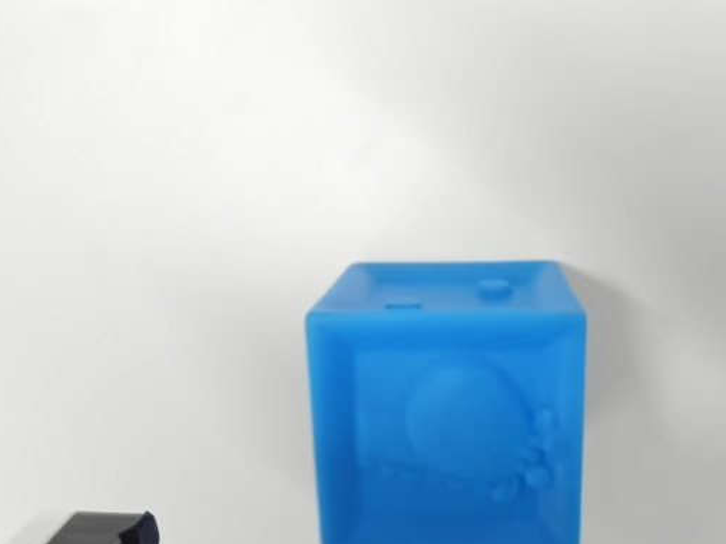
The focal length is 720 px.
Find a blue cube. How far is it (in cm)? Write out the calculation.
Position in the image: (446, 365)
Edge pixels: (312, 409), (582, 409)
Size in pixels = 582 - 312 = 270 px
Real size ~ 5.4 cm
Distance = focal length * real size / size in pixels = 720 * 5.4 / 270 = 14.4 cm
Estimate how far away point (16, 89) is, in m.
0.18
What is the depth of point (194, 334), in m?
0.19
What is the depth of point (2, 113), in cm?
18.0
